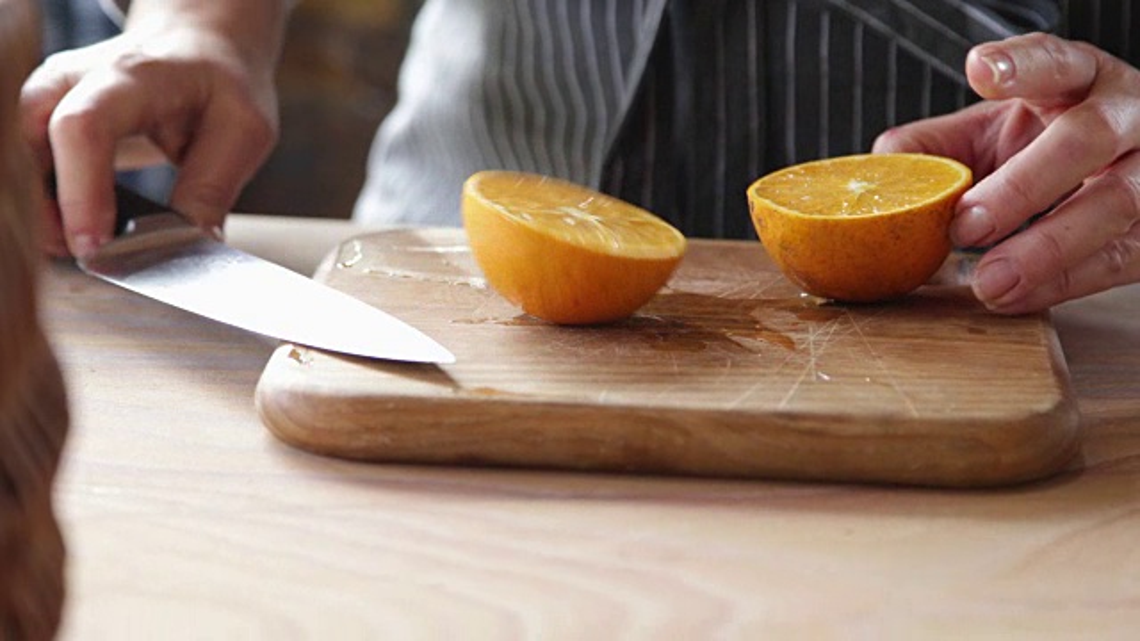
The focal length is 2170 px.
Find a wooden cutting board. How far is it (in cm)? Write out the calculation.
Position in the image: (684, 380)
Edges: (271, 358), (1069, 394)
Apparent size = sqrt((1069 - 271)^2 + (394 - 358)^2) = 799 px
Actual size ≈ 26.0 cm
Depth = focal length * actual size / apparent size = 2170 * 26.0 / 799 = 70.6 cm
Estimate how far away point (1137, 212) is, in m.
0.80
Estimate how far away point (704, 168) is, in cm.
96.6
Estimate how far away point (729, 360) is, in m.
0.73
